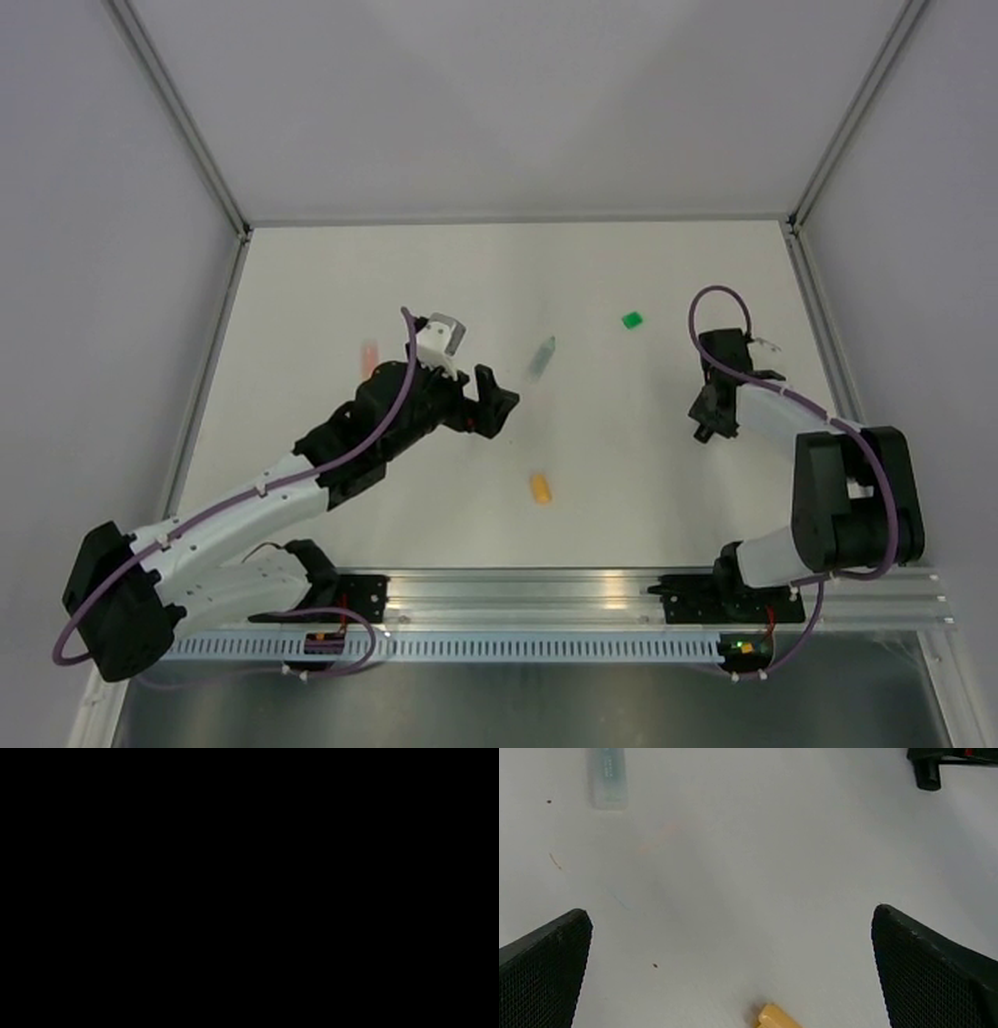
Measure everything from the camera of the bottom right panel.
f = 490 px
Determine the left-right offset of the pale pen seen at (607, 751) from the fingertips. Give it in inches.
left by 3.6 in
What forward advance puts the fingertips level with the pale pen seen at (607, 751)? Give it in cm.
around 21.4 cm
